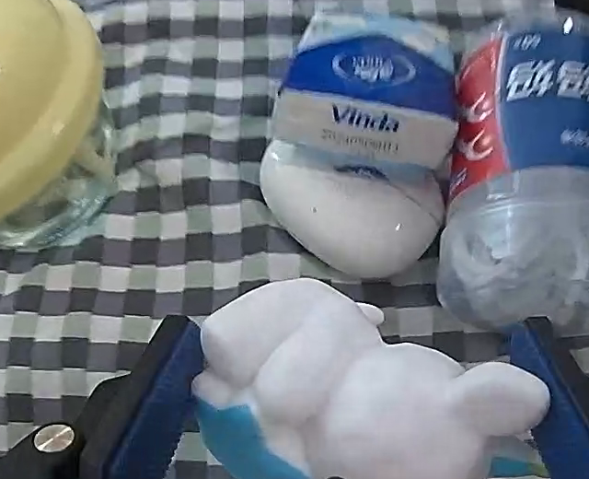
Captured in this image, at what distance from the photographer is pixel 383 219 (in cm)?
16.3

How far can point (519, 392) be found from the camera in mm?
89

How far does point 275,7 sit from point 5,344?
0.162 m

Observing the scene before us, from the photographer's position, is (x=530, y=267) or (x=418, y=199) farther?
(x=418, y=199)

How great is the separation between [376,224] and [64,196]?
9.9cm

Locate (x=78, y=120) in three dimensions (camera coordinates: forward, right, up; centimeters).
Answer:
(14.7, -6.0, 3.2)

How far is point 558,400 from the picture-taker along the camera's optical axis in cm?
8.7

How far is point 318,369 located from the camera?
0.347 ft

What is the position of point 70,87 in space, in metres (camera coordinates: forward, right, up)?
(0.145, -0.063, 0.040)

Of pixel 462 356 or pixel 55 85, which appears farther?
pixel 462 356

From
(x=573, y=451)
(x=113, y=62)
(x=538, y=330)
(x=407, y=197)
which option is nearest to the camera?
(x=573, y=451)

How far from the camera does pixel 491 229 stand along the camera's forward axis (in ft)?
0.438

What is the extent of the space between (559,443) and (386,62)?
119 mm

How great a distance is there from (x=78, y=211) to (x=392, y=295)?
0.106 meters

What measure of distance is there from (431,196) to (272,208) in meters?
0.049

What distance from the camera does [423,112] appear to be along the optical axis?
5.91 inches

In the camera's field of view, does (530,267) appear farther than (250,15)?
No

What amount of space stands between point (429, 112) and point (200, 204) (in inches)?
3.20

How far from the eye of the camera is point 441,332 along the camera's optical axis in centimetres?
16.8

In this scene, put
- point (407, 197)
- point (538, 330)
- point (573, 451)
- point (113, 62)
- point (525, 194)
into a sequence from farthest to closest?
point (113, 62) > point (407, 197) > point (525, 194) > point (538, 330) > point (573, 451)

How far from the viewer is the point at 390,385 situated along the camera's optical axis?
10.2 centimetres

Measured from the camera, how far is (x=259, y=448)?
0.356 feet

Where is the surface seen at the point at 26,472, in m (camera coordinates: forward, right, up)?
(0.071, -0.039, -0.034)
